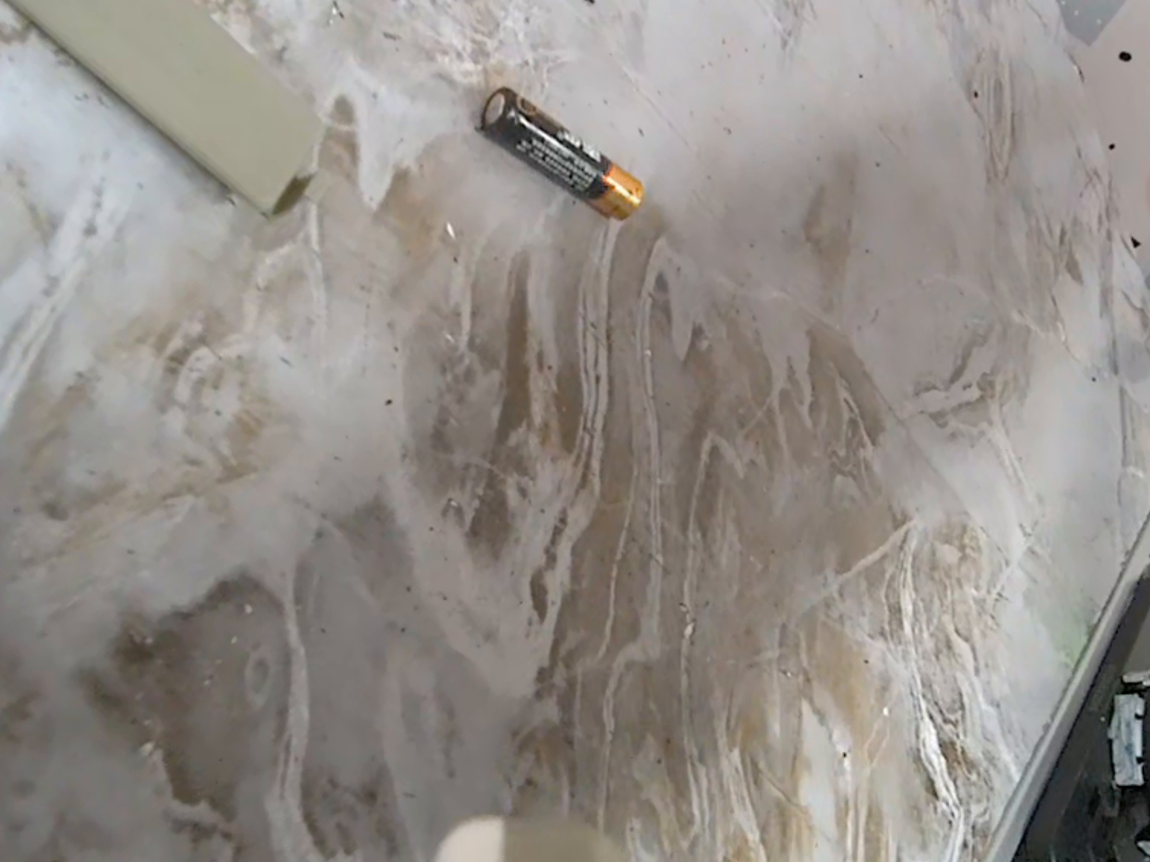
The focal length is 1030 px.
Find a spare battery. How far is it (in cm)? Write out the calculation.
Location: (562, 151)
Edges: (486, 104), (637, 209)
Apparent span = √((637 − 486)² + (209 − 104)²) = 184 px
Physical span ≈ 4.4 cm
Distance from the camera = focal length × physical span ÷ apparent span = 1030 × 4.4 ÷ 184 = 24.6 cm
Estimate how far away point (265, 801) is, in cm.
17.0
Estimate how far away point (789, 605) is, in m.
0.281
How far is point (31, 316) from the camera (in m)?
0.156
